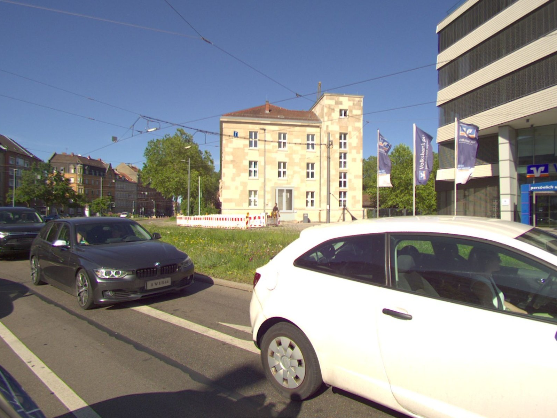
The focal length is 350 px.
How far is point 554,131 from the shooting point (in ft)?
90.9

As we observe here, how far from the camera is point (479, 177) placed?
1261 inches

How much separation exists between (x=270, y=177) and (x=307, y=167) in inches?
223

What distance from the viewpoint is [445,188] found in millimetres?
37199

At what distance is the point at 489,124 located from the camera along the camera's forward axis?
28.6 meters

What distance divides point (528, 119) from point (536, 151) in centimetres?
378

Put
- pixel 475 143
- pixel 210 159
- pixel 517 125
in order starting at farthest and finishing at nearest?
pixel 210 159 → pixel 517 125 → pixel 475 143

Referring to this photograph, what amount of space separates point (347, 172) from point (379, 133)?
18.1 meters

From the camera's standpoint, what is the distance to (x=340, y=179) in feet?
163

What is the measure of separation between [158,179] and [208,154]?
12985 mm

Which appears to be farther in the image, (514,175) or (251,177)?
(251,177)

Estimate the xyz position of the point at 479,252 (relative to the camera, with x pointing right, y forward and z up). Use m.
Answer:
(1.47, 2.54, -0.31)

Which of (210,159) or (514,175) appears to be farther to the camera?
(210,159)

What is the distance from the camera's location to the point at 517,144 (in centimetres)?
2944

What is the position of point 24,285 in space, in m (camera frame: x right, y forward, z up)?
(-5.32, 7.31, -1.55)

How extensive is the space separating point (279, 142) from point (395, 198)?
32.8m

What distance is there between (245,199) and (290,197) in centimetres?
553

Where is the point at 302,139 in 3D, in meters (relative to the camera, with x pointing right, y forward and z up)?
(2.98, 43.28, 8.47)

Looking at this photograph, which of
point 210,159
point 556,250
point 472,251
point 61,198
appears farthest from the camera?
point 61,198

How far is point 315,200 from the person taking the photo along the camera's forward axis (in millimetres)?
43463

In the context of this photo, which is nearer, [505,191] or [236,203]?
[505,191]

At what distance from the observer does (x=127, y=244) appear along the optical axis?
244 inches

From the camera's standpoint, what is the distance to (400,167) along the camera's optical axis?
6577 centimetres
